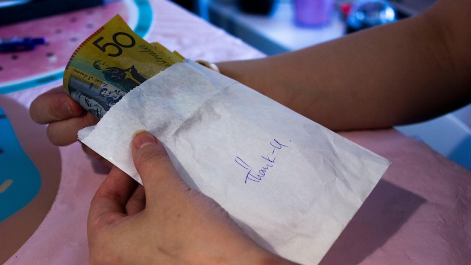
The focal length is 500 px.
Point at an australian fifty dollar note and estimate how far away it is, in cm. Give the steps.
Position in the image: (112, 66)
Opposite edges: (65, 90), (158, 43)
Apparent size = √((158 − 65)² + (90 − 43)²) = 104 px
True size ≈ 7.4 cm
Depth = focal length × true size ÷ apparent size = 500 × 7.4 ÷ 104 = 35.6 cm
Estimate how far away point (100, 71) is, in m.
0.354
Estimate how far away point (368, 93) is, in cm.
43.8
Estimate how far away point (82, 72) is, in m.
0.353
